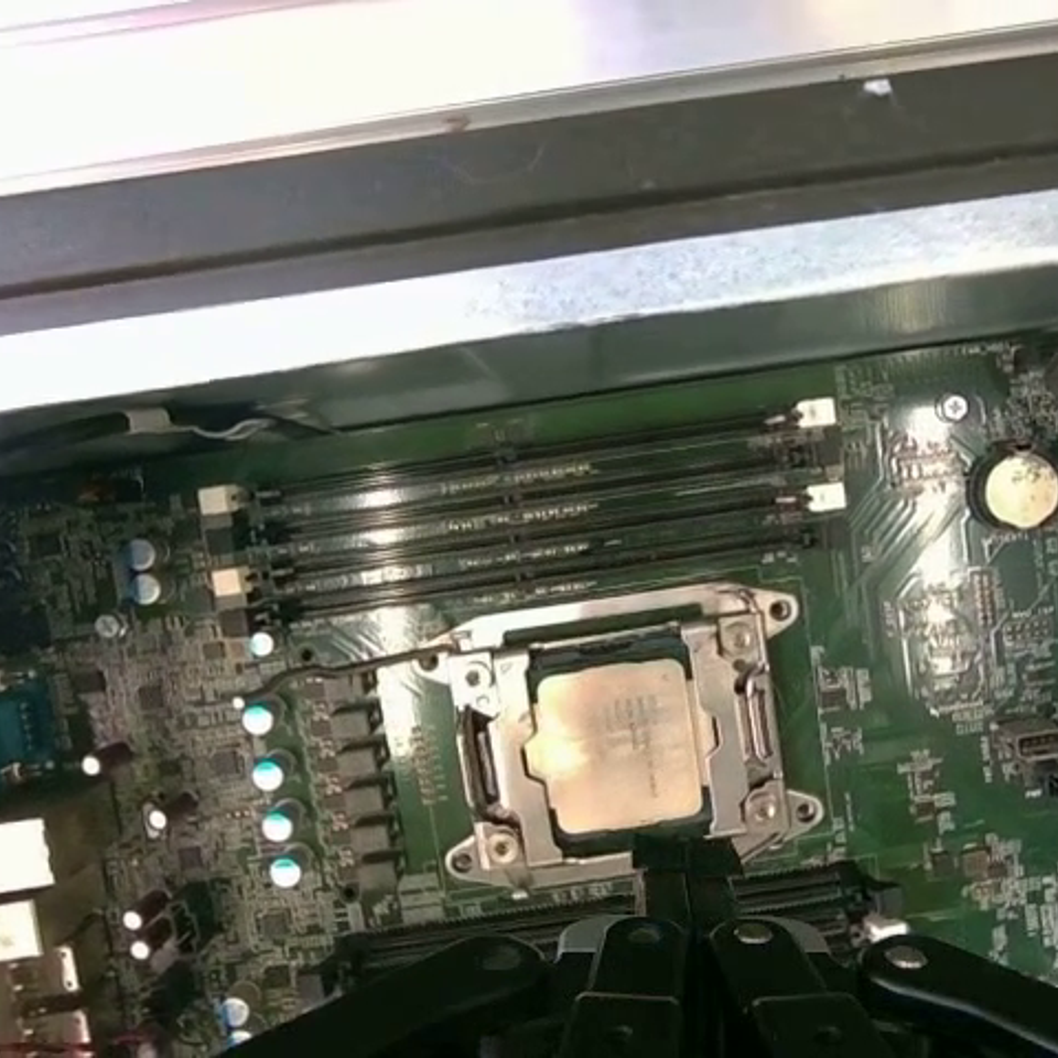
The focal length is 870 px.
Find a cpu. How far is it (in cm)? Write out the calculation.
Pixel: (616, 743)
Endpoints: (522, 759), (695, 734)
Span in pixels = √((695 - 522)² + (759 - 734)²) = 175 px
Physical span ≈ 4.6 cm
Depth = focal length · physical span / span in pixels = 870 · 4.6 / 175 = 22.9 cm
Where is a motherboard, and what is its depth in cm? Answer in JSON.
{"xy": [942, 574], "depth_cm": 23.7}
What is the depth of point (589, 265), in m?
0.081
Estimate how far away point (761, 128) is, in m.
0.079
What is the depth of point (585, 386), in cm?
21.8
